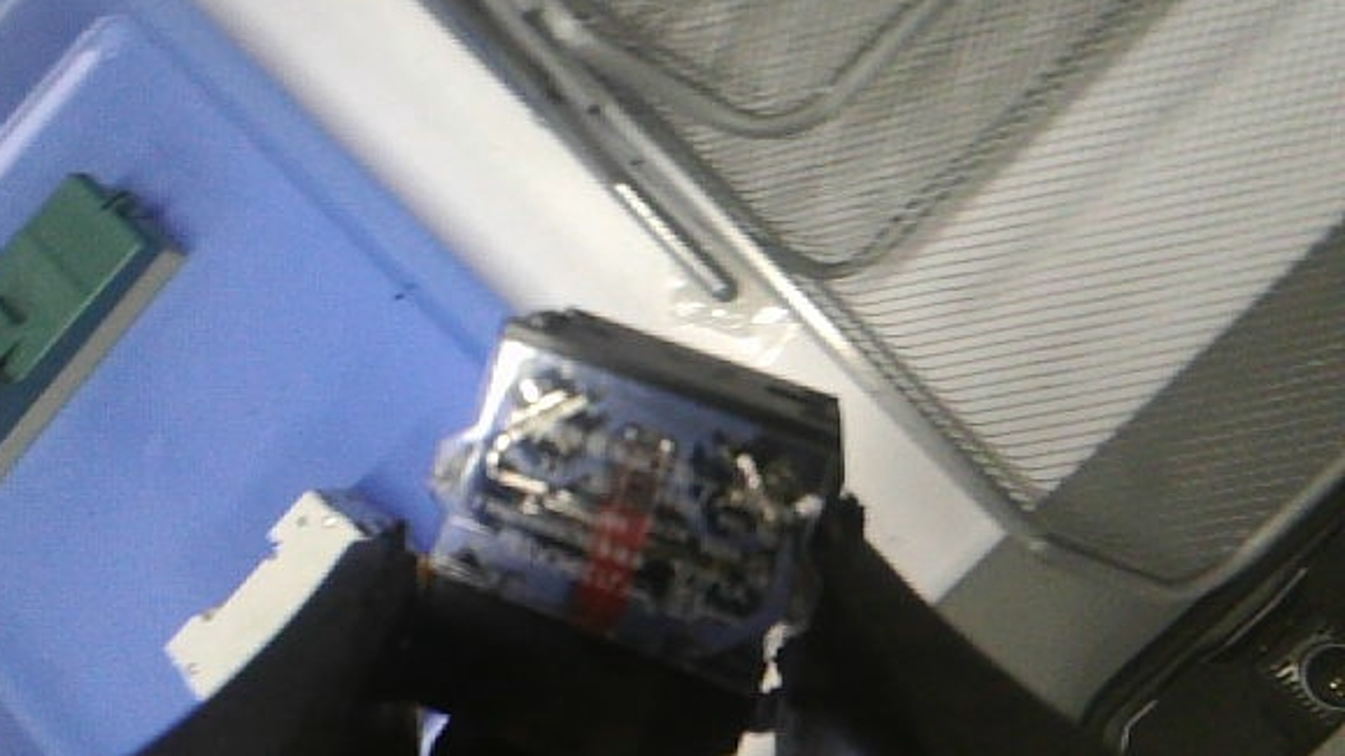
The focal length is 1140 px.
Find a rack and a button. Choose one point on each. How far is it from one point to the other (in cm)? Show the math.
Rack: at (973, 124), depth ≈ 38.8 cm
Button: at (636, 508), depth ≈ 10.5 cm
Offset across the image ≈ 15.3 cm
Depth offset = 38.8 - 10.5 = 28.3 cm
Straight-line distance = √(offset across the image² + depth offset²) = √(15.3² + 28.3²) = 32.2 cm
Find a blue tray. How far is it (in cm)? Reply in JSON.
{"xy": [254, 310], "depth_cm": 43.2}
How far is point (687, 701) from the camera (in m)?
0.104
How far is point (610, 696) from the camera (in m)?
0.104
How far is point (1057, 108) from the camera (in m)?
0.381
